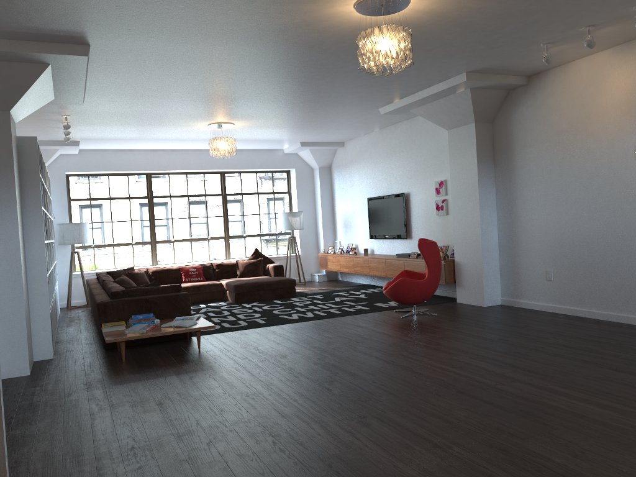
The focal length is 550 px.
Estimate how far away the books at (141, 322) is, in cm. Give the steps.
Opposite edges: (127, 323), (159, 319)
True span ≈ 36.3 cm
Span in pixels = sqrt((159 - 127)^2 + (323 - 319)^2) = 32 px
Distance = focal length * true span / span in pixels = 550 * 36.3 / 32 = 623.9 cm
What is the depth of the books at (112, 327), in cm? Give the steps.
Opposite edges: (101, 327), (125, 325)
True span ≈ 26.7 cm
Span in pixels = sqrt((125 - 101)^2 + (327 - 325)^2) = 24 px
Distance = focal length * true span / span in pixels = 550 * 26.7 / 24 = 611.9 cm
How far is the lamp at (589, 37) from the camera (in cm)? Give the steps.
Opposite edges: (588, 25), (590, 49)
True span ≈ 22.7 cm
Span in pixels = sqrt((590 - 588)^2 + (49 - 25)^2) = 24 px
Distance = focal length * true span / span in pixels = 550 * 22.7 / 24 = 520.2 cm
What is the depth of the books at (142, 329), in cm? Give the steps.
Opposite edges: (127, 327), (155, 327)
True span ≈ 30.2 cm
Span in pixels = 155 - 127 = 28 px
Distance = focal length * true span / span in pixels = 550 * 30.2 / 28 = 593.2 cm
